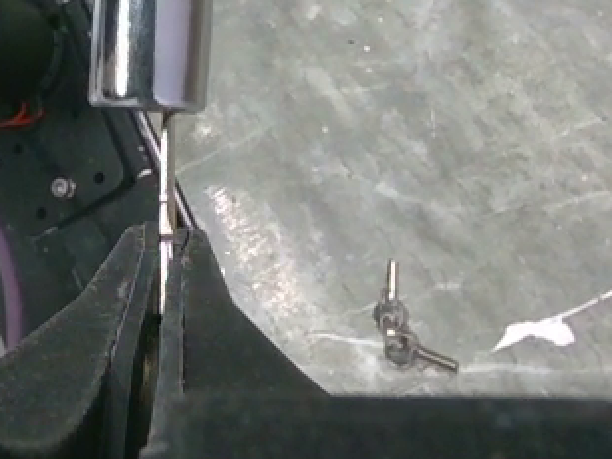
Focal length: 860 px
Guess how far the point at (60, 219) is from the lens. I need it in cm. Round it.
45 cm
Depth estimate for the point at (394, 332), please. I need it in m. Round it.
0.41 m
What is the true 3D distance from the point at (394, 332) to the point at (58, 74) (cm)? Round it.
23 cm
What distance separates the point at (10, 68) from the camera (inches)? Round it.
17 in
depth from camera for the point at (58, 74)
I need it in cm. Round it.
46 cm
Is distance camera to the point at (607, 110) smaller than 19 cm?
No
